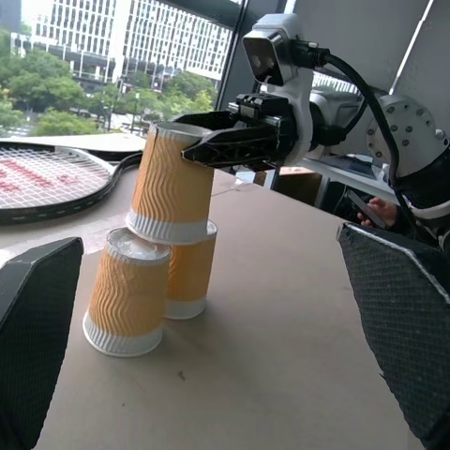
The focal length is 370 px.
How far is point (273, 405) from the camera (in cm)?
27.6
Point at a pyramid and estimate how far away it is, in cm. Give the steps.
Position in the image: (157, 253)
Endpoints: (132, 355), (198, 127)
Apparent size = √((198 − 132)² + (355 − 127)²) = 237 px
Actual size ≈ 19.0 cm
Depth = focal length × actual size ÷ apparent size = 370 × 19.0 ÷ 237 = 29.7 cm
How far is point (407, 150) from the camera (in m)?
0.346
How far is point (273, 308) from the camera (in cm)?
39.7
